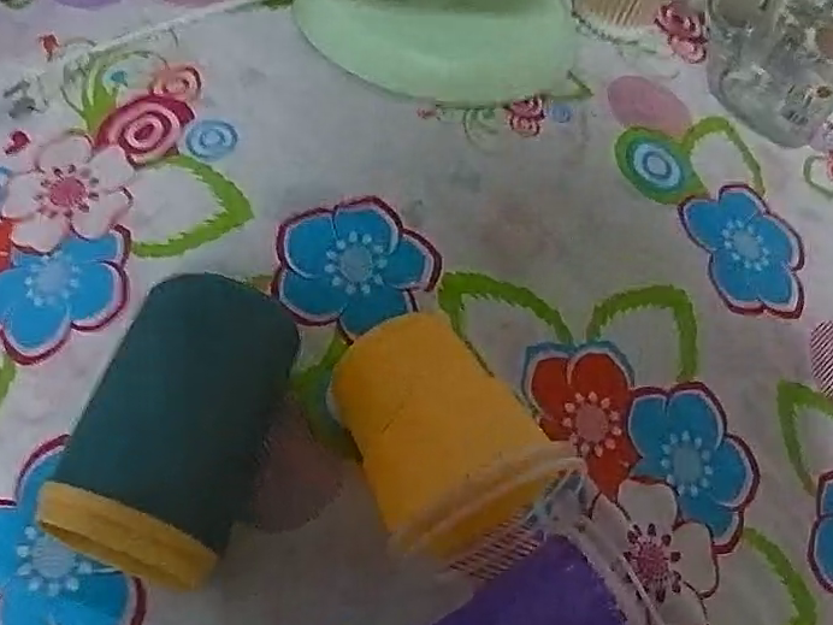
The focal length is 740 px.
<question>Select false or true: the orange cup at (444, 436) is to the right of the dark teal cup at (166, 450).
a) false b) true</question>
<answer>b) true</answer>
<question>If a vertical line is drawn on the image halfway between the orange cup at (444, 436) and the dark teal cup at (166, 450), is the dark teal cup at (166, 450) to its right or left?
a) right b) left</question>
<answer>b) left</answer>
